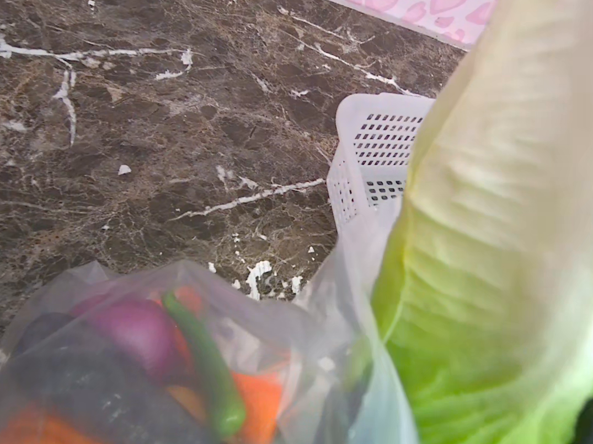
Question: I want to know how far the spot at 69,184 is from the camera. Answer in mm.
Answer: 335

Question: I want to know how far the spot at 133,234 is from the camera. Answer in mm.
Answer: 342

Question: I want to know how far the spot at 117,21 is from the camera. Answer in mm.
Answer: 397

